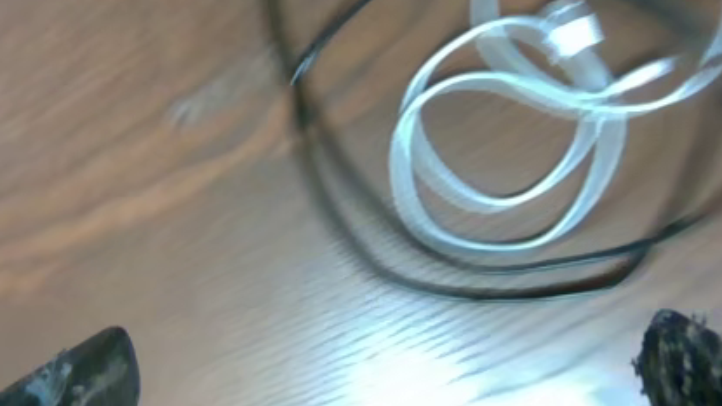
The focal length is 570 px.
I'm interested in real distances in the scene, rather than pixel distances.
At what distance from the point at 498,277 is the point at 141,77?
21.9cm

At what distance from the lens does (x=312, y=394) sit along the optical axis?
322mm

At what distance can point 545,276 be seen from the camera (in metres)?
0.29

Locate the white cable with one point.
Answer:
(519, 143)

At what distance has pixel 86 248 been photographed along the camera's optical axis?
33.2cm

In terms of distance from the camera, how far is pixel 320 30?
0.28 m

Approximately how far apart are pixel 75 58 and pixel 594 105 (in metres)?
0.28

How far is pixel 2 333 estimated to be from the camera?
353 millimetres

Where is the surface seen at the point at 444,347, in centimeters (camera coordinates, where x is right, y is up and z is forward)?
(4.5, -7.6, 30.2)

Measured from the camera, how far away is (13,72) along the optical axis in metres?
0.32

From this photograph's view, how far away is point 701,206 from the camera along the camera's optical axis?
10.47 inches

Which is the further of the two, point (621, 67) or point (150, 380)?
point (150, 380)

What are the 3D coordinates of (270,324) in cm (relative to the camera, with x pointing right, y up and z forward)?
(-5.0, -6.7, 31.9)

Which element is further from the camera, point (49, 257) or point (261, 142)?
point (49, 257)

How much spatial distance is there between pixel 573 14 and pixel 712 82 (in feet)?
0.23

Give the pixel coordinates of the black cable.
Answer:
[329,159]

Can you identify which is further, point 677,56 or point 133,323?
point 133,323

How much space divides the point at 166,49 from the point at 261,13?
57mm

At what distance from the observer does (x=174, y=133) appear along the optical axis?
0.31 m
